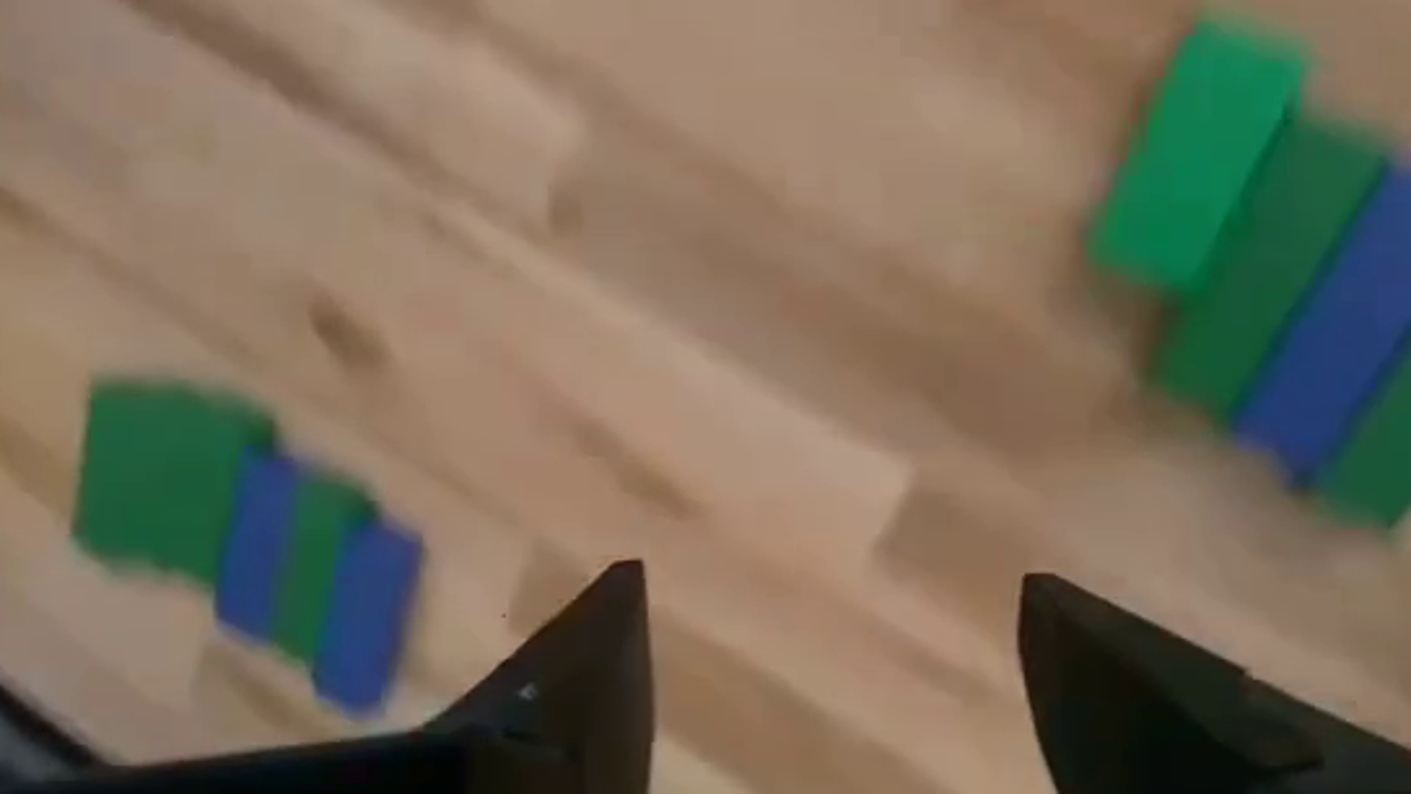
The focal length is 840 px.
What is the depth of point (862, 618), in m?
0.268
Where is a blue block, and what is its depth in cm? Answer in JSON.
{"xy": [263, 512], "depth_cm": 31.4}
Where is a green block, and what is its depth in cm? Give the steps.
Location: (1230, 86)
Edge pixels: (1144, 126), (1246, 181)
Span in the image = √((1246 − 1144)² + (181 − 126)²) = 116 px
Physical span ≈ 2.8 cm
Distance = focal length × physical span / span in the image = 840 × 2.8 / 116 = 20.3 cm
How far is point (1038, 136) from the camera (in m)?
0.225
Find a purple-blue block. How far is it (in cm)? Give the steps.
Location: (1409, 240)
Edge pixels: (1316, 285), (1405, 343)
Span in the image = √((1405 − 1316)² + (343 − 285)²) = 106 px
Physical span ≈ 2.5 cm
Distance = focal length × physical span / span in the image = 840 × 2.5 / 106 = 19.8 cm
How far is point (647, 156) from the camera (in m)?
0.256
